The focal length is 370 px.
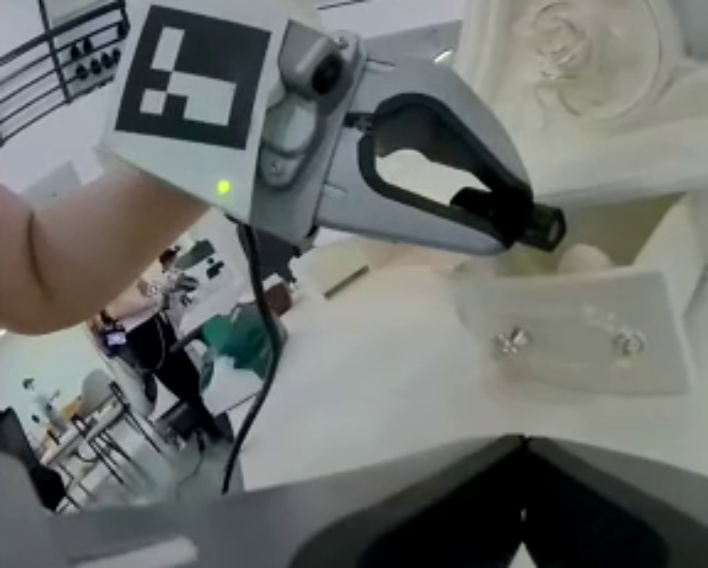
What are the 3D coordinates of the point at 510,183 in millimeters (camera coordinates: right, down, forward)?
(77, -52, 174)

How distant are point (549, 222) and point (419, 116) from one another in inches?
3.49

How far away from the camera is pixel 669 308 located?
11.0 cm

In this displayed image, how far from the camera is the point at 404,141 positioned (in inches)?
8.05

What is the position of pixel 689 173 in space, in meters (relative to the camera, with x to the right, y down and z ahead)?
(0.160, -0.056, 0.126)

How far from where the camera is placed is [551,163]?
28.3cm

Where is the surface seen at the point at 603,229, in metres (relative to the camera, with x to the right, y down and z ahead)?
(0.173, -0.038, 0.219)

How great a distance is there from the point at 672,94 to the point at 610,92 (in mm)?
55

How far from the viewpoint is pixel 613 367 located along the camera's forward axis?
145 millimetres

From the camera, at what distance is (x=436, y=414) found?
0.247 meters

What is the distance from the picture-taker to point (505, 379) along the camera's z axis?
0.228 metres

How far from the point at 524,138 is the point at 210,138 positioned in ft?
1.055

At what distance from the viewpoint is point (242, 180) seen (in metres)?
0.151

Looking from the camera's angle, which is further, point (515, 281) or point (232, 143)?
point (515, 281)

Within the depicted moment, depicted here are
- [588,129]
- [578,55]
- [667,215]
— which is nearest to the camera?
[667,215]

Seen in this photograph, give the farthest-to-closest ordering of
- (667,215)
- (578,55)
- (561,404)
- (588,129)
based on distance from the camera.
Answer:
(588,129)
(578,55)
(561,404)
(667,215)

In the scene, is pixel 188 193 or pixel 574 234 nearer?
pixel 188 193

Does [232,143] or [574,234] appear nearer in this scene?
[232,143]

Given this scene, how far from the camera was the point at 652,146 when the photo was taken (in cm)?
18.3

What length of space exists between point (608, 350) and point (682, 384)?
0.139ft

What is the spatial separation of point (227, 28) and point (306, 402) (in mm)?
326

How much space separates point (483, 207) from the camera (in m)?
0.189

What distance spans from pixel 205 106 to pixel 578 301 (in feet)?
0.569
